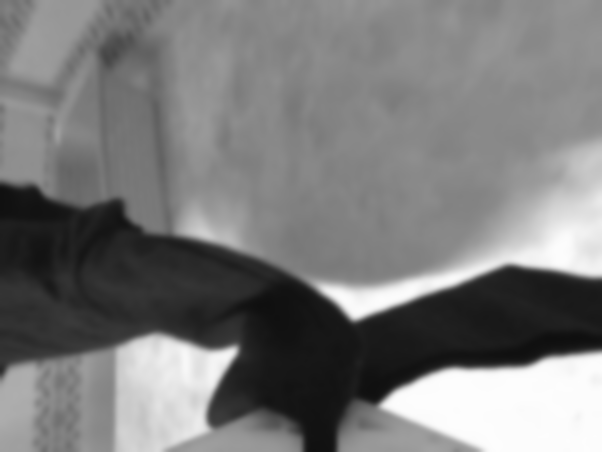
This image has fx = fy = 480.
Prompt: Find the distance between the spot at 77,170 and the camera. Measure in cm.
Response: 83.7 cm.

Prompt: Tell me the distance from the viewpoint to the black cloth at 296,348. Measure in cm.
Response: 8.7 cm.

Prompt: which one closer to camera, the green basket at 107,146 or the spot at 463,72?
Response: The spot at 463,72.

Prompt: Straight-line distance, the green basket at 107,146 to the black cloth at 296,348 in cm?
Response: 59.7 cm.

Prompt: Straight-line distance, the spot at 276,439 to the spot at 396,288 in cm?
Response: 29.3 cm.

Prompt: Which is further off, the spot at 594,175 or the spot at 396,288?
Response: The spot at 396,288.

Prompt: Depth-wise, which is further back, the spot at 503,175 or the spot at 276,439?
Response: The spot at 503,175.

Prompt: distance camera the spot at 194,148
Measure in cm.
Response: 62.8 cm.

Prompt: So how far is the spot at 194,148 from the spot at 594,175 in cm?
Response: 48.2 cm.

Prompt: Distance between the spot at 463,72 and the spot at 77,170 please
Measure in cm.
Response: 71.2 cm.

